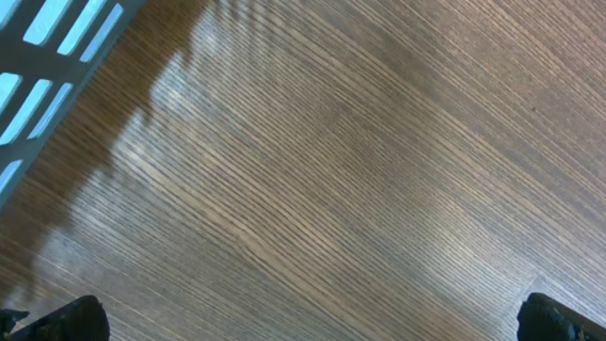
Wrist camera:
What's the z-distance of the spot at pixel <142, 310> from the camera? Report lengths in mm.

220 mm

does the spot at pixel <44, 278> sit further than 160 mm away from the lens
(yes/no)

yes

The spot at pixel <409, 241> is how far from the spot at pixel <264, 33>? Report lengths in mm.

144 mm

